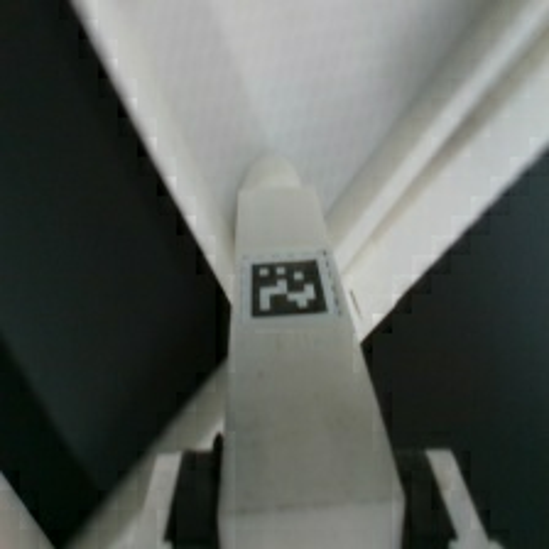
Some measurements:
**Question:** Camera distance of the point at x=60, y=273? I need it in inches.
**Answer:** The camera is 7.6 in from the point at x=60, y=273.

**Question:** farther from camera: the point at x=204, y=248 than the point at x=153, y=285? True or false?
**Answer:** false

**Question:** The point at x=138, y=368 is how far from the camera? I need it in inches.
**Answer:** Depth: 8.1 in.

